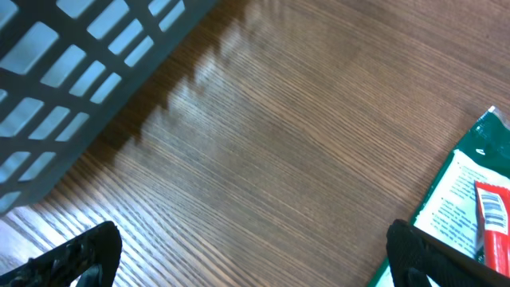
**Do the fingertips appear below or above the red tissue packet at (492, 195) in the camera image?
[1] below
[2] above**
[1]

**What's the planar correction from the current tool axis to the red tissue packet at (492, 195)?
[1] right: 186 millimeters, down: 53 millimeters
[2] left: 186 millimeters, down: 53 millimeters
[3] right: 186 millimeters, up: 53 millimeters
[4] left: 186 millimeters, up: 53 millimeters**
[1]

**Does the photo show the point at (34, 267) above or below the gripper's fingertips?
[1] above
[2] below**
[2]

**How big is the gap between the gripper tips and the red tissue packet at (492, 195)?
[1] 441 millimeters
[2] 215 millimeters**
[2]

